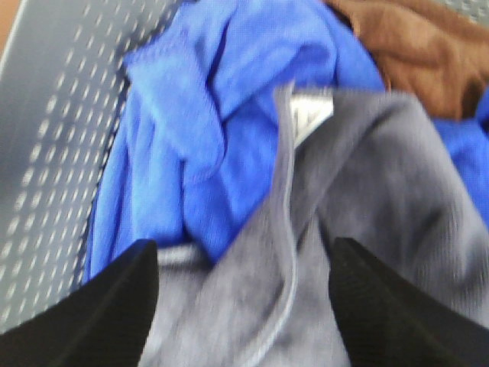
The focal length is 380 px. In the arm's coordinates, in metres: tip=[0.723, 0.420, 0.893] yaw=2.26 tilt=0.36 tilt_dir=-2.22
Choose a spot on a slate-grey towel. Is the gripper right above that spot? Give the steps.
Slate-grey towel: at (358, 222)
Going straight down, the gripper lands at: (252, 228)
Gap right in the picture ≈ 0.055 m
Gap up in the picture ≈ 0.004 m
Picture right, in the arm's axes = (cos(yaw), sin(yaw)) = (cos(2.26), sin(2.26)) = (-0.636, 0.772)
Picture up, in the arm's axes = (-sin(yaw), cos(yaw)) = (-0.772, -0.636)
Move = gap right · picture right + gap up · picture up = 0.055 · (-0.636, 0.772) + 0.004 · (-0.772, -0.636) = (-0.038, 0.040) m
New position = tip + move = (0.723, 0.420) + (-0.038, 0.040) = (0.685, 0.460) m
Distance to move = √((-0.038)² + 0.040²) = 0.055 m
Lined up (within 0.02 m)? 0.055 ≥ 0.02, so no
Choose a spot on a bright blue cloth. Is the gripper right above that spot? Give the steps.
Bright blue cloth: at (207, 115)
Going straight down, the gripper lands at: (252, 228)
Gap right in the picture ≈ -0.024 m
Gap up in the picture ≈ 0.057 m
Picture right, in the arm's axes = (cos(yaw), sin(yaw)) = (cos(2.26), sin(2.26)) = (-0.636, 0.772)
Picture up, in the arm's axes = (-sin(yaw), cos(yaw)) = (-0.772, -0.636)
Move = gap right · picture right + gap up · picture up = -0.024 · (-0.636, 0.772) + 0.057 · (-0.772, -0.636) = (-0.029, -0.055) m
New position = tip + move = (0.723, 0.420) + (-0.029, -0.055) = (0.694, 0.365) m
Distance to move = √((-0.029)² + (-0.055)²) = 0.062 m
Lined up (within 0.02 m)? 0.062 ≥ 0.02, so no
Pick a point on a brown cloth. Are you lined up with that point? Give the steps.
Brown cloth: at (420, 46)
Going straight down, the gripper lands at: (252, 228)
Gap right in the picture ≈ 0.100 m
Gap up in the picture ≈ 0.108 m
Picture right, in the arm's axes = (cos(yaw), sin(yaw)) = (cos(2.26), sin(2.26)) = (-0.636, 0.772)
Picture up, in the arm's axes = (-sin(yaw), cos(yaw)) = (-0.772, -0.636)
Move = gap right · picture right + gap up · picture up = 0.100 · (-0.636, 0.772) + 0.108 · (-0.772, -0.636) = (-0.147, 0.009) m
New position = tip + move = (0.723, 0.420) + (-0.147, 0.009) = (0.576, 0.429) m
Distance to move = √((-0.147)² + 0.009²) = 0.147 m
Lined up (within 0.02 m)? 0.147 ≥ 0.02, so no
